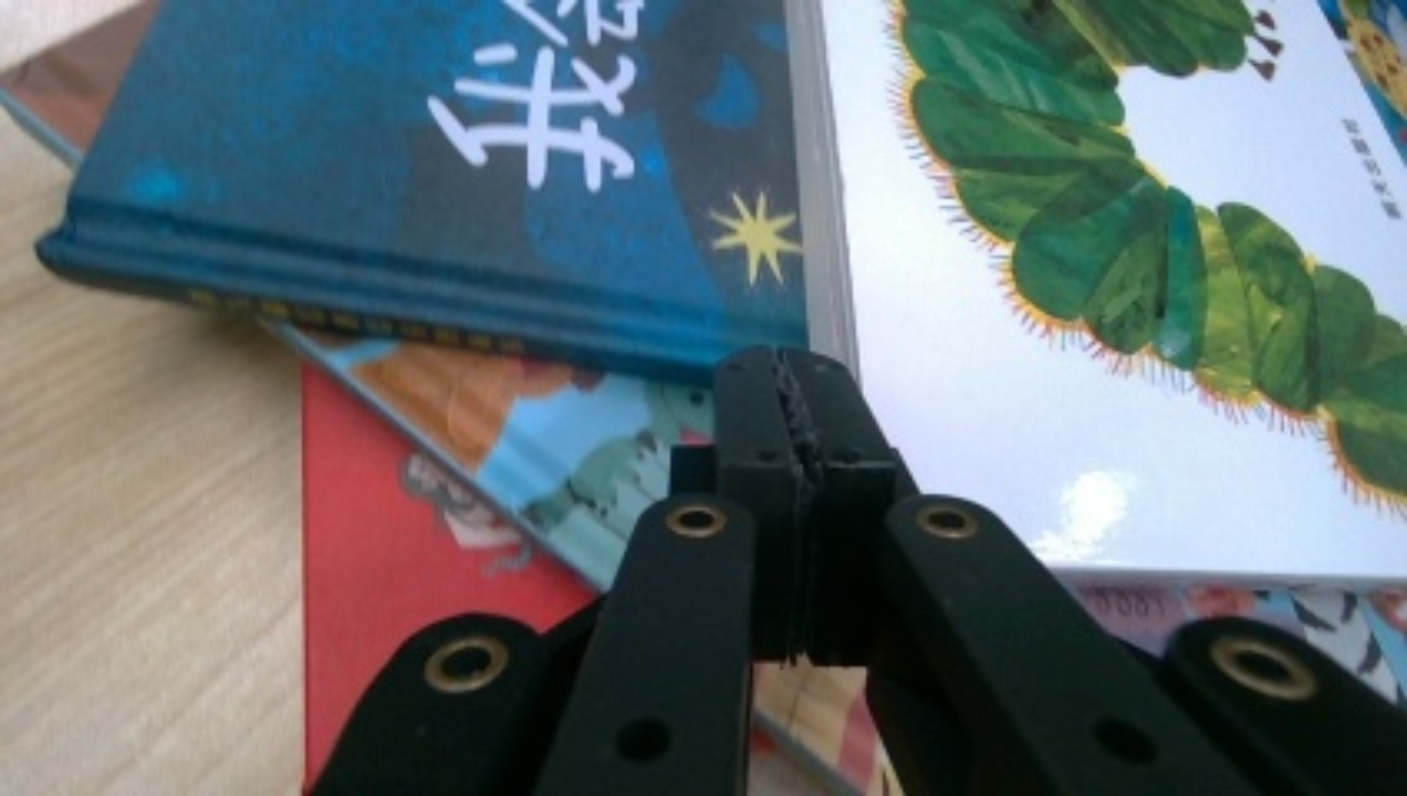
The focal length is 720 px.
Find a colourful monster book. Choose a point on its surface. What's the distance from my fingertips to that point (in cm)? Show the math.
Where the fingertips would meet: at (769, 439), depth ≈ 11.2 cm
Colourful monster book: at (486, 174), depth ≈ 11.5 cm
Forward = object depth − fingertip depth = 11.5 − 11.2 = 0.3 cm
Right of the fingertips ≈ -4.5 cm
Down from the fingertips ≈ -4.2 cm
Straight-line distance = √(forward² + right² + down²) = √(0.3² + (-4.5)² + (-4.2)²) = 6.2 cm
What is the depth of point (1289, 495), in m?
0.098
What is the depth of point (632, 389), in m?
0.115
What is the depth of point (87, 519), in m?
0.111
